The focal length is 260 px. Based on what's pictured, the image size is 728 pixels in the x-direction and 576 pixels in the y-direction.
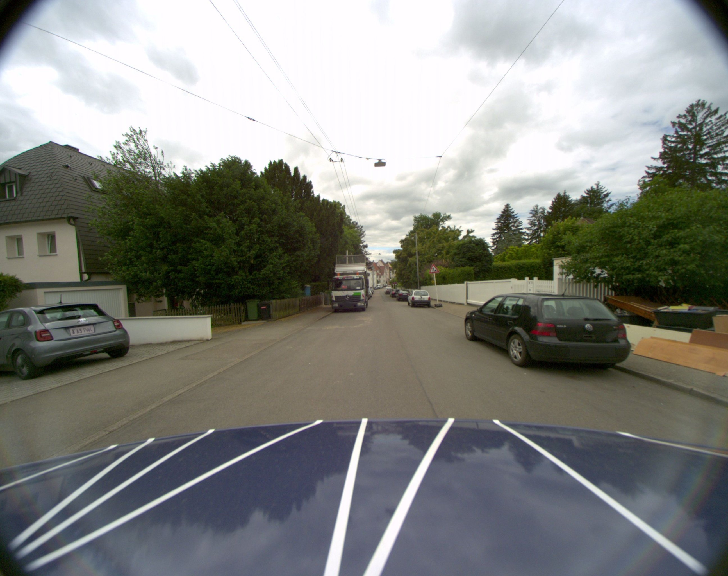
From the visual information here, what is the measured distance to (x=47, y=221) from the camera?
12.7 metres

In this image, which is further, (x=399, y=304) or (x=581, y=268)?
(x=399, y=304)

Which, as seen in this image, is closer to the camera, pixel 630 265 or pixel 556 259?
pixel 630 265

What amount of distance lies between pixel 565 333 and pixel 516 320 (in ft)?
3.39

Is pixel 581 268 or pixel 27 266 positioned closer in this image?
pixel 581 268

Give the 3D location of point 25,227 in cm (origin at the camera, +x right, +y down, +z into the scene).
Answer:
(-1792, -334, 1346)

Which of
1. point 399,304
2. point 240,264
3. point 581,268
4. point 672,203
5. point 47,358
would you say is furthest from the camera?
point 399,304

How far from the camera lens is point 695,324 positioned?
479 cm

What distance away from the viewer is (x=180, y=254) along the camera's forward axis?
1115 cm

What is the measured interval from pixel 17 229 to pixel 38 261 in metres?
2.19

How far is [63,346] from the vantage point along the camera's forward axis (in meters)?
5.36

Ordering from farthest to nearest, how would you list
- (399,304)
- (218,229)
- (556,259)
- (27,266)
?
1. (399,304)
2. (556,259)
3. (27,266)
4. (218,229)

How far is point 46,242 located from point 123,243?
671 centimetres

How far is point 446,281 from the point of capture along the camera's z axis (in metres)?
25.6

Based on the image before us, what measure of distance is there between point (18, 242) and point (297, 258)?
52.3ft

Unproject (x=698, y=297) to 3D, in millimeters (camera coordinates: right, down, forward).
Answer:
(8560, 170, 6561)

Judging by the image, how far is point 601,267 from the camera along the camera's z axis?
308 inches

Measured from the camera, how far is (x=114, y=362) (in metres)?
6.40

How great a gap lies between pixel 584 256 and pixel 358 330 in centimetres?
811

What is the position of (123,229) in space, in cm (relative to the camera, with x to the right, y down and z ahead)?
(-1074, -271, 1133)

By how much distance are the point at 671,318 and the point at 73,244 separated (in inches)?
879

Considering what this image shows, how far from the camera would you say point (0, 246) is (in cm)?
1397

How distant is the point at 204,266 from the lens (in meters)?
10.7
